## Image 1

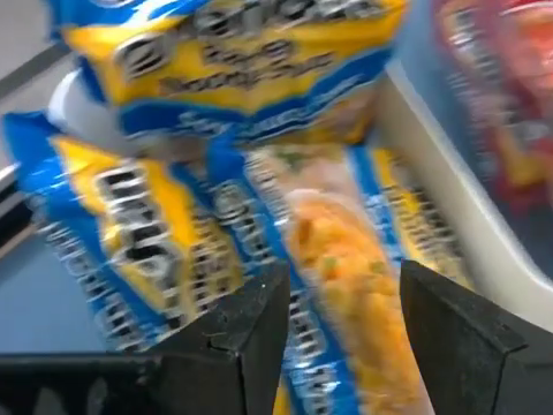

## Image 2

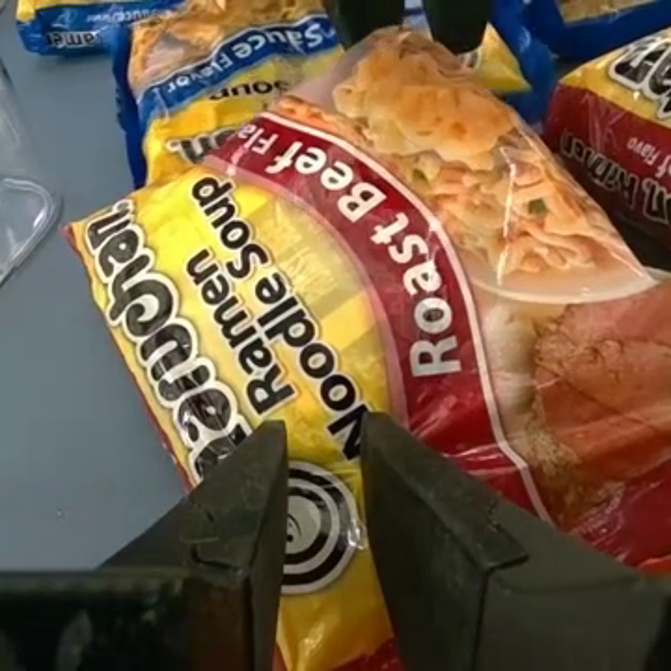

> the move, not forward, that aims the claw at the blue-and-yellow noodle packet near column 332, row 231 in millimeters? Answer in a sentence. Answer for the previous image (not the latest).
Centering the claw on the blue-and-yellow noodle packet near column 332, row 231 means moving it 4 millimeters left and 10 millimeters up.
